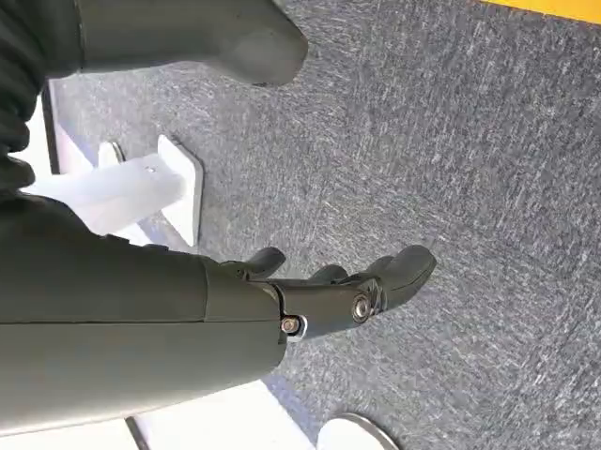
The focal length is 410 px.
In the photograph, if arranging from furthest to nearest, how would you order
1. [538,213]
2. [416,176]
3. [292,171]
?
1. [292,171]
2. [416,176]
3. [538,213]

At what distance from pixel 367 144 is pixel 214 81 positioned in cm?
63.8

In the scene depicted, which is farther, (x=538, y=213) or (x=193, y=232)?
(x=193, y=232)

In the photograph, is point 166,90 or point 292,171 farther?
point 166,90

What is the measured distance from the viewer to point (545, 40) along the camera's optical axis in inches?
21.06

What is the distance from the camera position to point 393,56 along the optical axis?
72.9 centimetres

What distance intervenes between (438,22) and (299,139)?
0.42m

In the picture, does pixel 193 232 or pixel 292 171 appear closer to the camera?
pixel 292 171

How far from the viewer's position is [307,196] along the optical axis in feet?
3.29

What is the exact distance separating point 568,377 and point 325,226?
0.56m

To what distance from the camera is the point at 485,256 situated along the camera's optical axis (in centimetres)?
66.4

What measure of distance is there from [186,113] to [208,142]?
167 millimetres

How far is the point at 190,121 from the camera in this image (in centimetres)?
140.8

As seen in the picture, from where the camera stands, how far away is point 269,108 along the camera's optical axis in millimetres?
1058

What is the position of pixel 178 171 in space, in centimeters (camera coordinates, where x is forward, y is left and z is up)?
(147.2, 43.0, 19.2)

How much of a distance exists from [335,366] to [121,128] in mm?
1541

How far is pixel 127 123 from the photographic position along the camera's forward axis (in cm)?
188.3

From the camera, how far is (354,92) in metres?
0.82

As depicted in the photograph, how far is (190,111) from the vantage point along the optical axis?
139.5 cm

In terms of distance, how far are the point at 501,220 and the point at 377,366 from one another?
466 millimetres

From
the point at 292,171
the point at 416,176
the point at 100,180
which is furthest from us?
the point at 100,180

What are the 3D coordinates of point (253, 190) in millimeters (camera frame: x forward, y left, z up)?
(1193, 136, 100)

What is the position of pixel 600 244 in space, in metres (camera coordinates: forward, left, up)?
(0.529, -0.411, -0.026)
